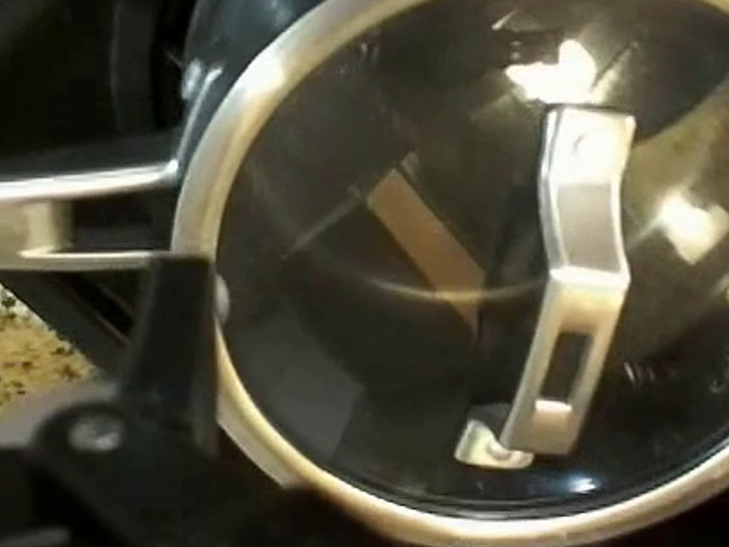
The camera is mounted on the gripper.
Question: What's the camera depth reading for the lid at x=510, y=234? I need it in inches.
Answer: 13 inches from the camera.

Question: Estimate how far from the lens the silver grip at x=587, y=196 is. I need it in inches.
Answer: Depth: 12 inches.

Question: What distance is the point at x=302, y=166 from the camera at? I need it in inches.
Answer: Looks like 13 inches.

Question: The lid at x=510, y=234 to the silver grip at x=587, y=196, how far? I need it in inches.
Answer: My estimate is 1 inch.

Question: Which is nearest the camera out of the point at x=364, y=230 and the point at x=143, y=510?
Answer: The point at x=143, y=510, by the look of it.

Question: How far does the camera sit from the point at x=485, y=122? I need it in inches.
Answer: Around 12 inches.

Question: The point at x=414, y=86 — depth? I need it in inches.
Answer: I'd estimate 12 inches.

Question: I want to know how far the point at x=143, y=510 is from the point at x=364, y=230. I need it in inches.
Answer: ~9 inches

